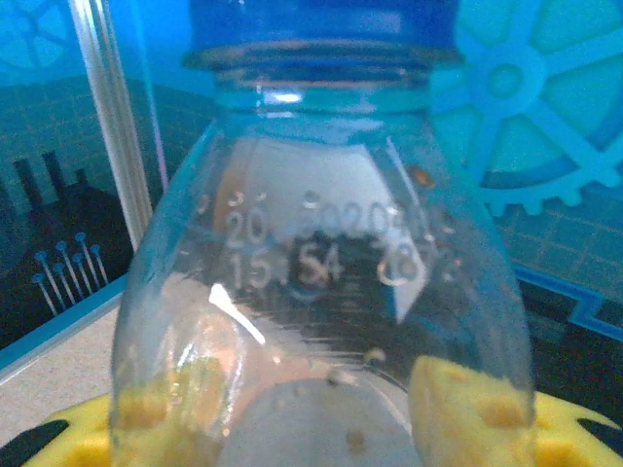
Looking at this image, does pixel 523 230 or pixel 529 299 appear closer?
pixel 523 230

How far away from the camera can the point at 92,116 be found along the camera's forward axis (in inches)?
26.07

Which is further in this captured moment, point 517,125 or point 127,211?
point 127,211

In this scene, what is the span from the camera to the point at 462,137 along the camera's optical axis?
1.362 ft

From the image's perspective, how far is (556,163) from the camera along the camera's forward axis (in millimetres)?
379

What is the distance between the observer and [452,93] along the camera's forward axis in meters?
0.401

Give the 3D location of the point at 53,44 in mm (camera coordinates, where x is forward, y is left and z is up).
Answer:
(573, 395, 294)

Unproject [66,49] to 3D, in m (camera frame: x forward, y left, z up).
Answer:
(0.591, 0.386, 0.295)

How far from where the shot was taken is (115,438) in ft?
0.190

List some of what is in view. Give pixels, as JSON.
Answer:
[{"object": "held bottle", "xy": [321, 253]}]

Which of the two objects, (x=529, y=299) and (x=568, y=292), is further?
(x=529, y=299)

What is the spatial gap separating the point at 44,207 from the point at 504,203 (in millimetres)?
709

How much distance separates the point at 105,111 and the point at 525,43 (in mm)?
649

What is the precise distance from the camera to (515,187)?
0.409 metres

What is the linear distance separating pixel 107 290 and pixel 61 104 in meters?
0.385

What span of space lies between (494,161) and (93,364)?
26.76 inches

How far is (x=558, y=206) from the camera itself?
395 millimetres

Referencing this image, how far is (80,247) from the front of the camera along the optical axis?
2.390 ft
